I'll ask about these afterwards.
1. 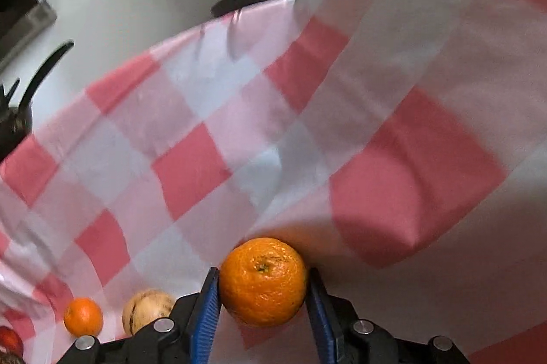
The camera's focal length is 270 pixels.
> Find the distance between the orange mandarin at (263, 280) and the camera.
Depth: 0.097 meters.
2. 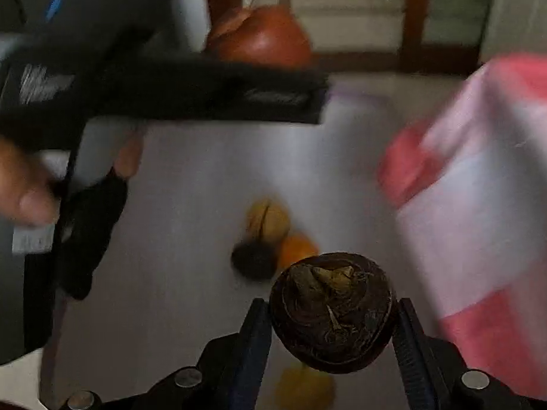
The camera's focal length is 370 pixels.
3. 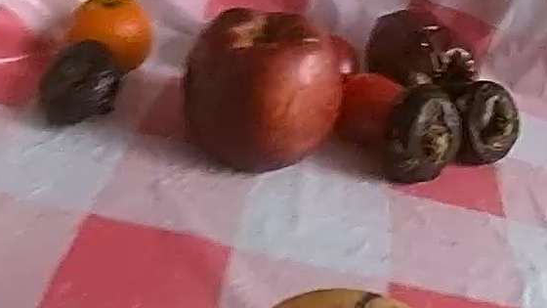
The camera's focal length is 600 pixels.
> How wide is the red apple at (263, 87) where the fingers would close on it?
Looks like 0.064 meters.
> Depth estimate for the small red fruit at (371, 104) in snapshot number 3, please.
It's roughly 0.270 meters from the lens.
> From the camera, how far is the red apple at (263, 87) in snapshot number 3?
Its depth is about 0.219 meters.
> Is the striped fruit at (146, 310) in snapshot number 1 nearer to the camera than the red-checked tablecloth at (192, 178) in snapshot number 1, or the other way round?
The nearer one is the striped fruit.
